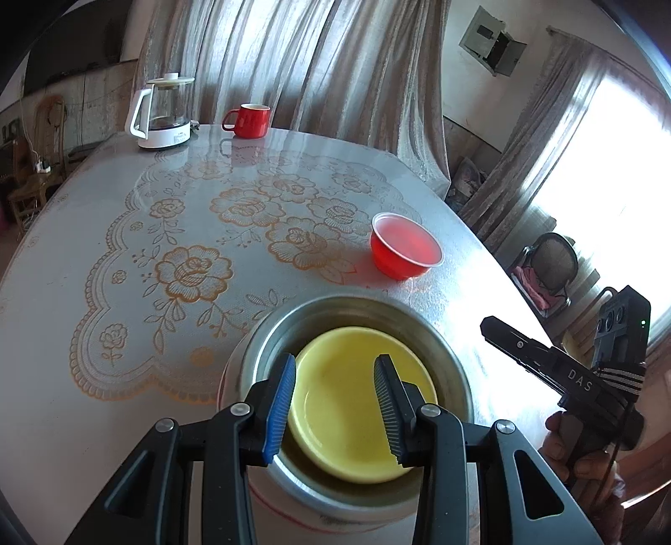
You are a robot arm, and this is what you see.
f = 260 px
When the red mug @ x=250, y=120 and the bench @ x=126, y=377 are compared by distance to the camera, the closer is the bench.
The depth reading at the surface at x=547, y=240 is 1526 millimeters.
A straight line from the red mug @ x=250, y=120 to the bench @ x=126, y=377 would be 610 millimeters long.
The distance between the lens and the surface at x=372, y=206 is 480 millimeters.
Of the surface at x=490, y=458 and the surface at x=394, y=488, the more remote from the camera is the surface at x=394, y=488.
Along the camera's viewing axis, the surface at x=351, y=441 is 171 millimeters out.
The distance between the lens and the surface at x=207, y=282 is 251 millimeters.
